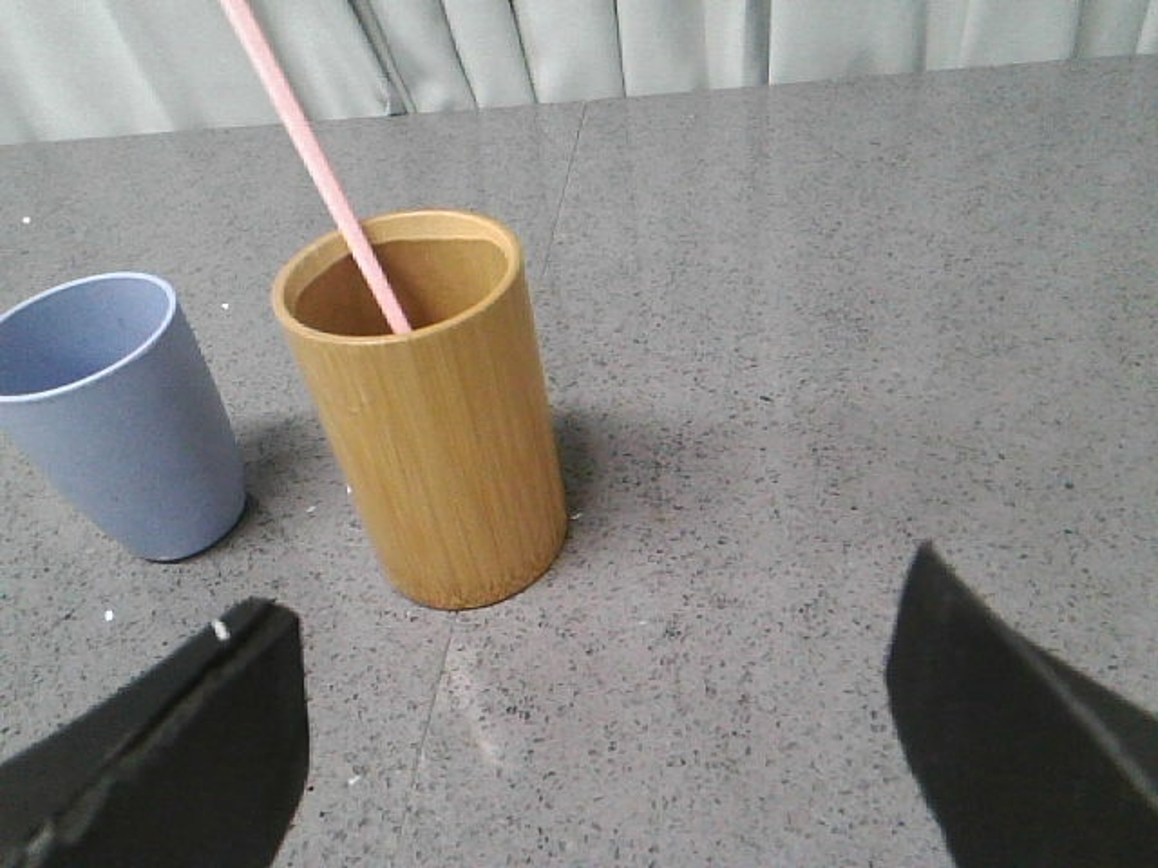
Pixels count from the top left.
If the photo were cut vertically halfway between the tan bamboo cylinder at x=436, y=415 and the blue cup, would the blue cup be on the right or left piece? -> left
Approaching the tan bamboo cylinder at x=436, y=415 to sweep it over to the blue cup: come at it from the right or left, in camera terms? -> right
